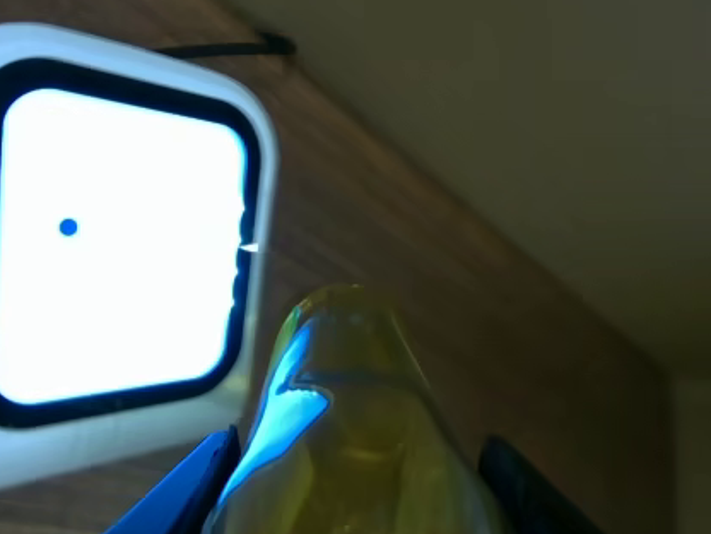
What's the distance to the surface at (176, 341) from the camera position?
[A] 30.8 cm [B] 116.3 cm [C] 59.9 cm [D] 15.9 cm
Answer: D
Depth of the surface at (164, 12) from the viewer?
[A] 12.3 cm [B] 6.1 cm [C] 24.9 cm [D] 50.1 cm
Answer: C
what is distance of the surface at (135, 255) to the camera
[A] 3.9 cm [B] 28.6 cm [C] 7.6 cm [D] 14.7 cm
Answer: D
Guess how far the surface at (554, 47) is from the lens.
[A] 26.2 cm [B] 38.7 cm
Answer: A
